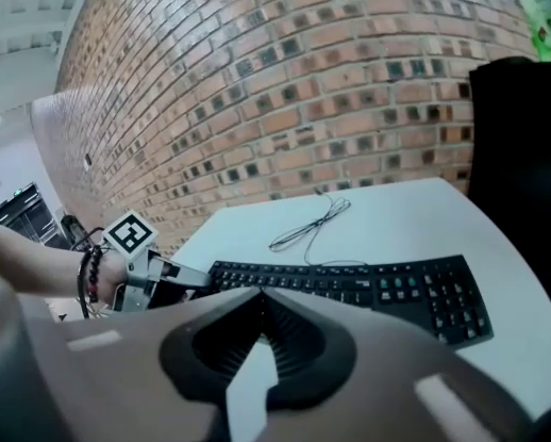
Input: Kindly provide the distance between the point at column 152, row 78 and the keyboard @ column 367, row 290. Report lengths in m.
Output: 0.865 meters
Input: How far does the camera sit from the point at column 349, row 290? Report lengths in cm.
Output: 19.3 centimeters
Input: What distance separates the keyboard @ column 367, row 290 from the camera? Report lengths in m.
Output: 0.188 meters
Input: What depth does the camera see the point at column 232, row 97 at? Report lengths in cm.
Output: 38.5 centimeters
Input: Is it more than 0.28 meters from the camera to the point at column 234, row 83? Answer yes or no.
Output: Yes
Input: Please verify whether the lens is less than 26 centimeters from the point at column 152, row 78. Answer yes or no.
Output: No
